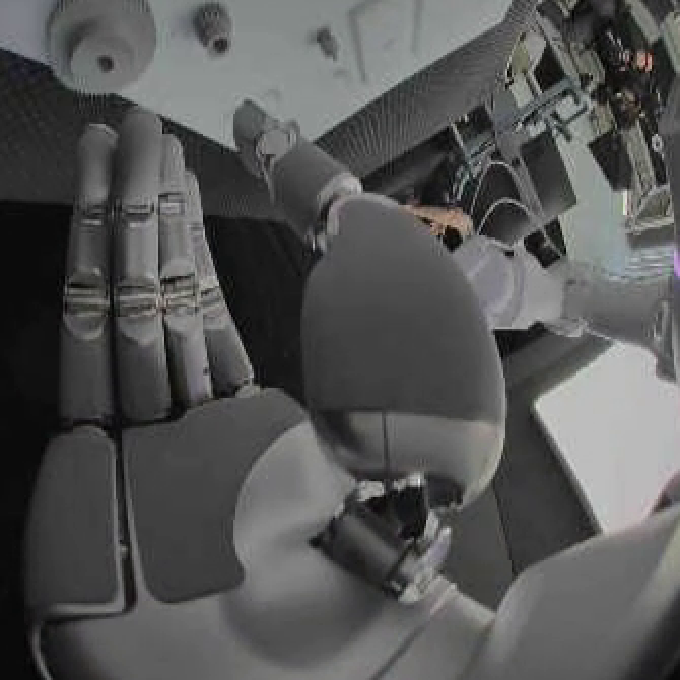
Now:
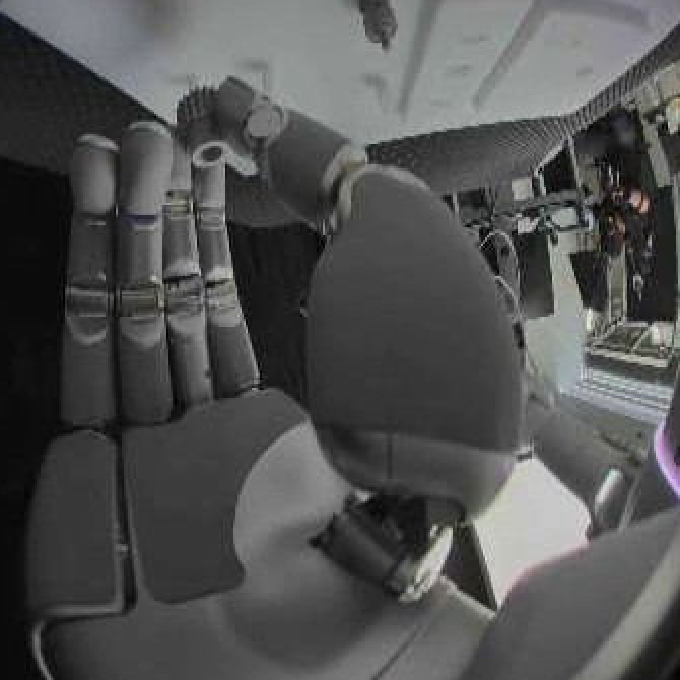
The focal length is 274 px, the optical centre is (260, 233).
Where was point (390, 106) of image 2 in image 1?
[357, 82]
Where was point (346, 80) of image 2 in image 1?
[323, 79]
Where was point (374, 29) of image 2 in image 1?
[327, 51]
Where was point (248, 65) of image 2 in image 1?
[266, 93]
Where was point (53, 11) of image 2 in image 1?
[161, 95]
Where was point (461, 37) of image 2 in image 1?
[379, 27]
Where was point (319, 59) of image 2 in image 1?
[304, 75]
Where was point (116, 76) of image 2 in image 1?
[192, 123]
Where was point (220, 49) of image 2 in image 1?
[250, 90]
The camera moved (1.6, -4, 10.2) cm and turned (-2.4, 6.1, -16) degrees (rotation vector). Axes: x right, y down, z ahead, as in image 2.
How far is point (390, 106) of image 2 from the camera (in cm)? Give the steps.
Same point in image 1: (357, 82)
Lens distortion: too large to triangulate
Depth by eye ≈ 18.6 cm
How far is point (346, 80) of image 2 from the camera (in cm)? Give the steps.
Same point in image 1: (323, 79)
Lens distortion: too large to triangulate
Depth by eye ≈ 15.5 cm
